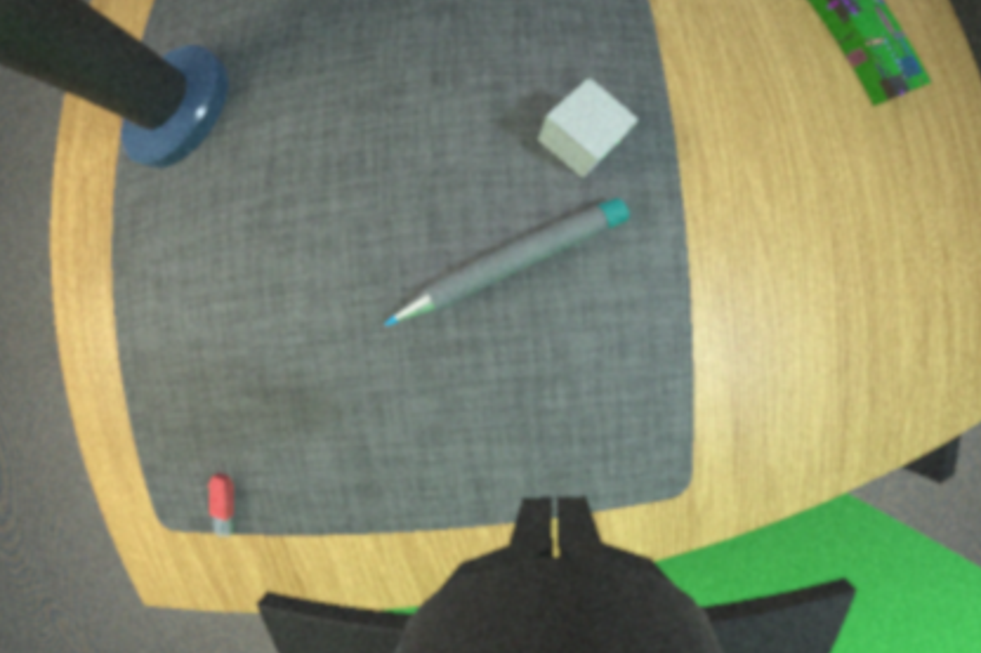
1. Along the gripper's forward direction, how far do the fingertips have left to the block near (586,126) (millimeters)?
109
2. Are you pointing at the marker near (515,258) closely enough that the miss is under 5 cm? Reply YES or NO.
NO
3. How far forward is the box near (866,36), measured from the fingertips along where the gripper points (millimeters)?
155
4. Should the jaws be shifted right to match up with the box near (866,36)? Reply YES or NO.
YES
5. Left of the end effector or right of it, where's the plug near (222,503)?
left
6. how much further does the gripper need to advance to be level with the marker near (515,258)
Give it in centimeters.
12.0
